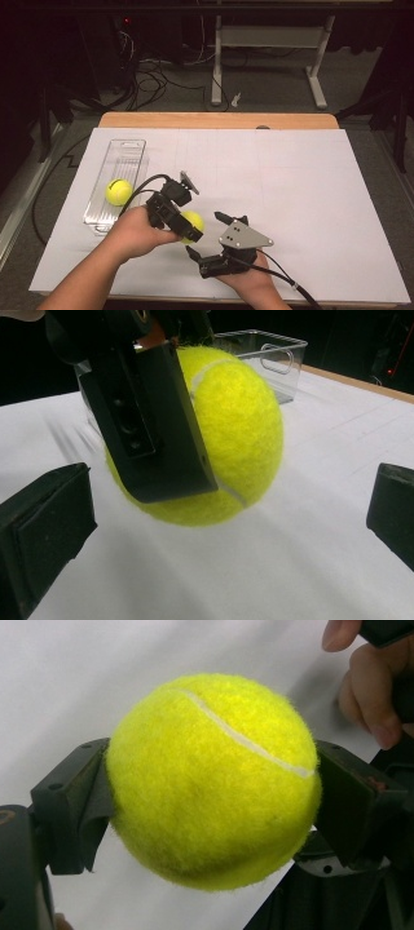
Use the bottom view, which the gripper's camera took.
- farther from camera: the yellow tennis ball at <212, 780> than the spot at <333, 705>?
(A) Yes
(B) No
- B
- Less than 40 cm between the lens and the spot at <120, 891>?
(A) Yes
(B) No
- A
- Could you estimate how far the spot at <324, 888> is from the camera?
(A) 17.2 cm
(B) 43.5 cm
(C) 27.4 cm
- C
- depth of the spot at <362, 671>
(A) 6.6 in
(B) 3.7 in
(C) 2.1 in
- A
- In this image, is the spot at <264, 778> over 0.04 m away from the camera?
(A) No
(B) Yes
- B
